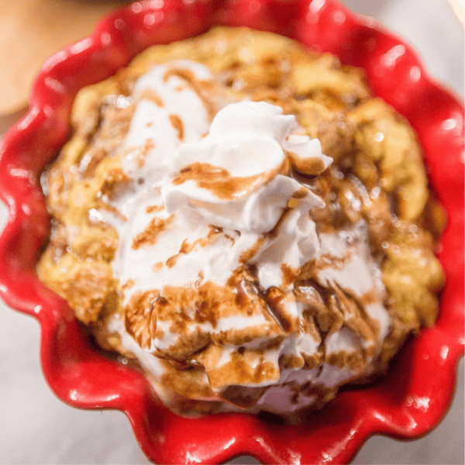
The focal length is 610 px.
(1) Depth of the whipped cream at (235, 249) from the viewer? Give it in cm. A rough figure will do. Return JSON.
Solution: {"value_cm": 15}
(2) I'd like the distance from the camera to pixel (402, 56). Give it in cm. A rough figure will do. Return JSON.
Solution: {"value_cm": 20}
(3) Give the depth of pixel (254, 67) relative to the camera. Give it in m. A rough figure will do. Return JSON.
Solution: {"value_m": 0.20}
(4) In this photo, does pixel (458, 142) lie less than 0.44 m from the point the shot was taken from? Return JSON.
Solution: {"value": true}
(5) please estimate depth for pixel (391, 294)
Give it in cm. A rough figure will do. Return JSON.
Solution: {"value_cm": 18}
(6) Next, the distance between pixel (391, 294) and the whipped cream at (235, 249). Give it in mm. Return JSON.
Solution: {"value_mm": 55}
